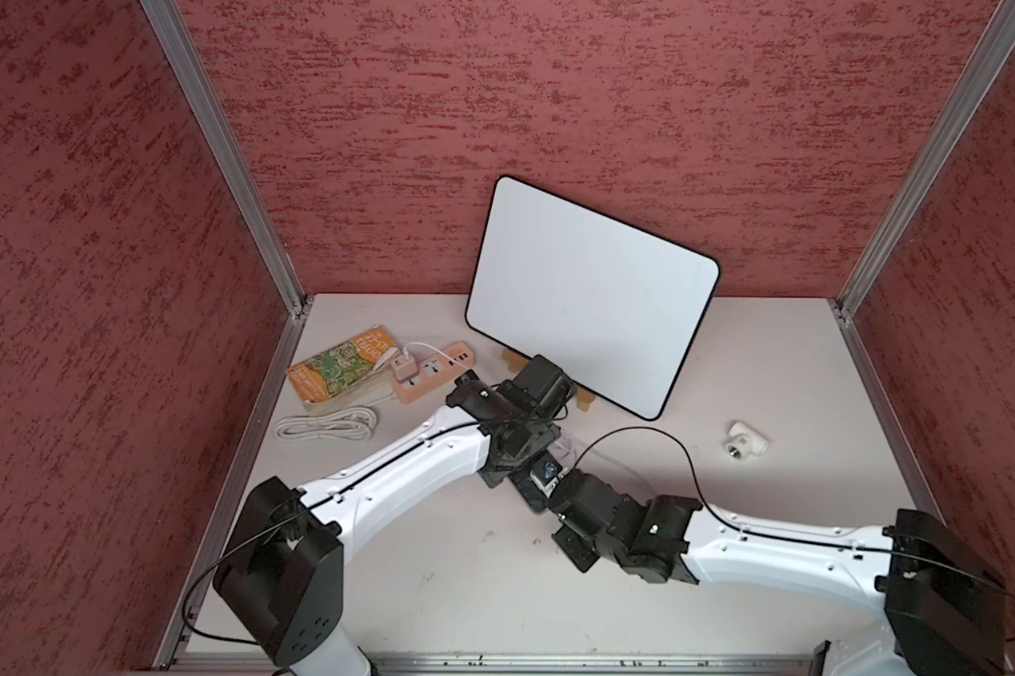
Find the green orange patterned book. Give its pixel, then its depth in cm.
(358, 371), 107.6 cm
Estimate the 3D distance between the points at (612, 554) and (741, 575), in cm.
14.9
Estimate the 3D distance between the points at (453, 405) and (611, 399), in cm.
46.7
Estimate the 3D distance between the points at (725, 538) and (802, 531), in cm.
6.8
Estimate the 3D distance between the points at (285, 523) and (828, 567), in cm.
45.5
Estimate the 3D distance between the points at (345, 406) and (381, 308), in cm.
25.5
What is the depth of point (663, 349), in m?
0.92
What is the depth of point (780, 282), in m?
1.24
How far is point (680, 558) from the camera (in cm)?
56.1
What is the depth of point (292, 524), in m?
0.48
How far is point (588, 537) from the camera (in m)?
0.64
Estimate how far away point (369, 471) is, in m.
0.50
